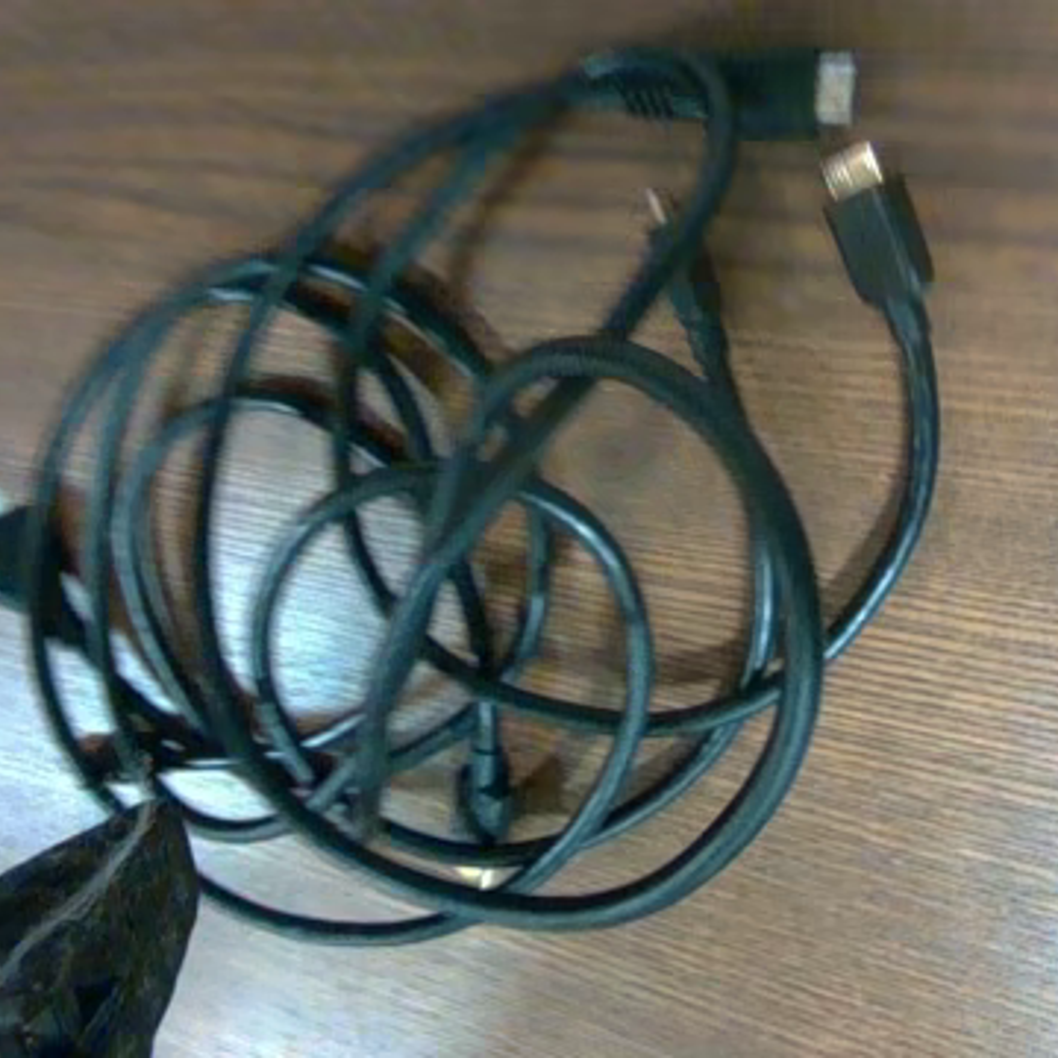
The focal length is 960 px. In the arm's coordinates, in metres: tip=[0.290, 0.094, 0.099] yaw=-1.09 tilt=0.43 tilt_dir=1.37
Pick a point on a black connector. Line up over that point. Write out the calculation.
Black connector: at (871, 207)
Going straight down, the gripper lands at: (843, 622)
Gap right in the image ≈ 0.004 m
Gap up in the image ≈ 0.078 m
Image right, in the arm's axes = (cos(yaw), sin(yaw)) = (cos(-1.09), sin(-1.09)) = (0.462, -0.887)
Image up, in the arm's axes = (-sin(yaw), cos(yaw)) = (0.887, 0.462)
Move = gap right × image right + gap up × image up = 0.004 × (0.462, -0.887) + 0.078 × (0.887, 0.462) = (0.071, 0.032) m
Target = tip + move = (0.290, 0.094) + (0.071, 0.032) = (0.361, 0.126) m
Distance to move = √(0.071² + 0.032²) = 0.078 m
Lined up already (within 0.02 m)? 0.078 ≥ 0.02, so no
